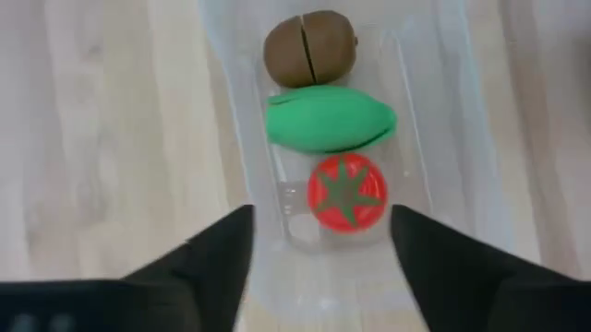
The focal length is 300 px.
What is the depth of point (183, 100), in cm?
24.8
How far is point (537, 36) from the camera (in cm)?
22.2
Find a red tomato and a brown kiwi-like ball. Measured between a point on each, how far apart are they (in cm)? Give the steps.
Red tomato: at (346, 190), depth ≈ 19.7 cm
Brown kiwi-like ball: at (309, 48), depth ≈ 19.4 cm
Gap in the image plane ≈ 9.6 cm
Depth gap = 19.7 - 19.4 = 0.3 cm
Total distance = sqrt(gap in the image plane^2 + depth gap^2) = sqrt(9.6^2 + 0.3^2) = 9.6 cm
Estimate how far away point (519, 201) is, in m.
0.223
